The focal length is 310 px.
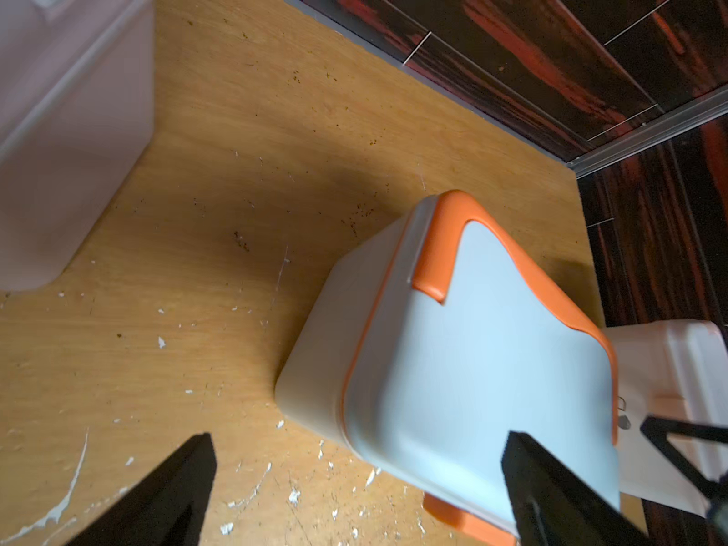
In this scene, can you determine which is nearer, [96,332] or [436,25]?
[96,332]

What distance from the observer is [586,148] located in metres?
0.68

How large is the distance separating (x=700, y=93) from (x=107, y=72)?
83.3 cm

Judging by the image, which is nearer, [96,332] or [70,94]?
[70,94]

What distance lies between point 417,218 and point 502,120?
20.21 inches

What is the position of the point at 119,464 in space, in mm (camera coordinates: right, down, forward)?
(-155, 114, 187)

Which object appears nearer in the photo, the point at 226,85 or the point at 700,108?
the point at 226,85

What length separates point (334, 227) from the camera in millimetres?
318

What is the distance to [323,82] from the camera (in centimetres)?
35.7

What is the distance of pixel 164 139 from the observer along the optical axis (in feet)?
0.80

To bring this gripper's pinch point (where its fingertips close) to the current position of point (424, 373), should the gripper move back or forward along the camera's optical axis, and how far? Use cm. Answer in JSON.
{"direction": "forward", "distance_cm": 4.3}

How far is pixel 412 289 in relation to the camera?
5.99 inches

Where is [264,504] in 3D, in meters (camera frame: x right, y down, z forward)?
(-0.076, 0.164, 0.227)

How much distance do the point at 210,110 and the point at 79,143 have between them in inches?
6.27

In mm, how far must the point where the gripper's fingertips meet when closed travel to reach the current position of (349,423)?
45

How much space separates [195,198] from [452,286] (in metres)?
0.21

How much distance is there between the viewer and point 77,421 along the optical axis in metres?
0.18

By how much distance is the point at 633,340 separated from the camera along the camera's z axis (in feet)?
1.37

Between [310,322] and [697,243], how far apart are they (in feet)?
2.33

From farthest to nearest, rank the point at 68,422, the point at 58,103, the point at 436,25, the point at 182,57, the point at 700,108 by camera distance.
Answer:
1. the point at 700,108
2. the point at 436,25
3. the point at 182,57
4. the point at 68,422
5. the point at 58,103

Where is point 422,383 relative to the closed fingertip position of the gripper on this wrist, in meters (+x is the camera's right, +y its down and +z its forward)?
(0.029, -0.006, 0.041)

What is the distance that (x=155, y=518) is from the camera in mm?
58

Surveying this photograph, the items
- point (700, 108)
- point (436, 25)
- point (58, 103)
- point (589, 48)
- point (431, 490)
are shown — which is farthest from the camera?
point (700, 108)

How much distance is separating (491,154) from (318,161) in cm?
34.0

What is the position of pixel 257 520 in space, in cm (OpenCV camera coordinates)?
(-8.0, 17.2, 22.2)

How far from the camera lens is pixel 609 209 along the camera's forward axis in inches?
26.86

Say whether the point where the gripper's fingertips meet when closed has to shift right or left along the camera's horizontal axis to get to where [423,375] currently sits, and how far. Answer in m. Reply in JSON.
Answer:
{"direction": "right", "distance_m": 0.030}
